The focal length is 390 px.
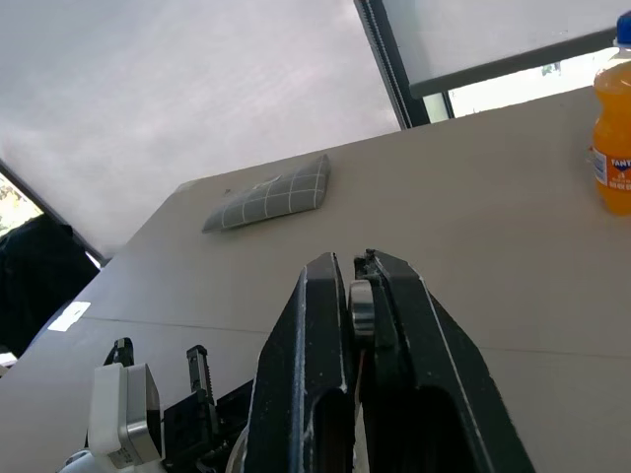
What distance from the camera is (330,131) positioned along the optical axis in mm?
910

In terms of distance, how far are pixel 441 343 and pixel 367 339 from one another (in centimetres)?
1.2

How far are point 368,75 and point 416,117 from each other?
5.22 inches

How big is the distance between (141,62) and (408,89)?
1.979 ft

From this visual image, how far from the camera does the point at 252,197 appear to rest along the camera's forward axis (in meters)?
0.648

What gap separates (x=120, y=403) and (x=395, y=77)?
725 mm

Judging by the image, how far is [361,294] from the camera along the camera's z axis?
7.3 cm

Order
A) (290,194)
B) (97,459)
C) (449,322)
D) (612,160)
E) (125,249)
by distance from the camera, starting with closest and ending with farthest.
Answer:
(449,322)
(97,459)
(612,160)
(290,194)
(125,249)

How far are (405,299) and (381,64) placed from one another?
748 mm

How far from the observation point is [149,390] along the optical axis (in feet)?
0.742

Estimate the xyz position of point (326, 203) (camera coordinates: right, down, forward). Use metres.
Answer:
(0.024, -0.048, 0.588)

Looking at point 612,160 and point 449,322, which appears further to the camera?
point 612,160

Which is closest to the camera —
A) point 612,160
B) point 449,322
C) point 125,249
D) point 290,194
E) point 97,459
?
point 449,322

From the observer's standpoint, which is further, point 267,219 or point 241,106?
point 241,106

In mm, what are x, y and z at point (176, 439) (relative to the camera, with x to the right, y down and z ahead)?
(-81, 124, 234)

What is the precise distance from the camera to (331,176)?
640 mm

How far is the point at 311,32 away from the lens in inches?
29.66

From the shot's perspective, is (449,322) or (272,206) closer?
(449,322)

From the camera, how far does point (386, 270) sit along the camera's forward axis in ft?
0.264

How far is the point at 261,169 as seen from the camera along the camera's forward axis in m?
0.796

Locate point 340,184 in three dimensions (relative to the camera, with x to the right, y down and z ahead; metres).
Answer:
(0.046, -0.079, 0.609)

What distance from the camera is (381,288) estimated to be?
7.7cm
